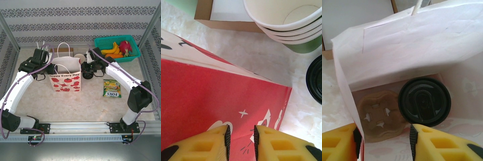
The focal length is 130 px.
the cardboard box at x=353, y=20 vertical misalignment, end effector frame ... Up by 6cm
the cardboard box at x=353, y=20 lateral side vs the fingertips ... Left
the cardboard box at x=353, y=20 offset from the jaw tips along pointing direction ... 31cm
